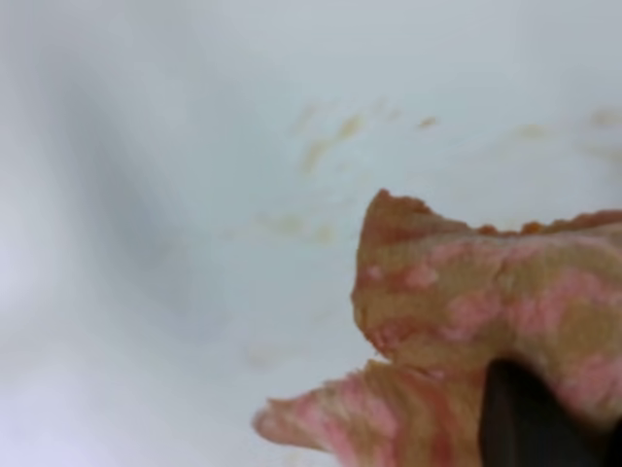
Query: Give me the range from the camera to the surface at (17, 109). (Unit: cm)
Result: roughly 25.1 cm
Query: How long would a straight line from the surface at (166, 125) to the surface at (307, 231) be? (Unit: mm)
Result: roughly 74 mm
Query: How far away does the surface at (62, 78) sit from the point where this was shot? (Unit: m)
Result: roughly 0.251 m
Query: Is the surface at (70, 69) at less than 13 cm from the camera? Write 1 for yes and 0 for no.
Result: 0
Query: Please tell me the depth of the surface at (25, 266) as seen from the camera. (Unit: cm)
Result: roughly 24.4 cm
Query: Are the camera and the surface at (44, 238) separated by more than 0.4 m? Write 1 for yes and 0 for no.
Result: 0
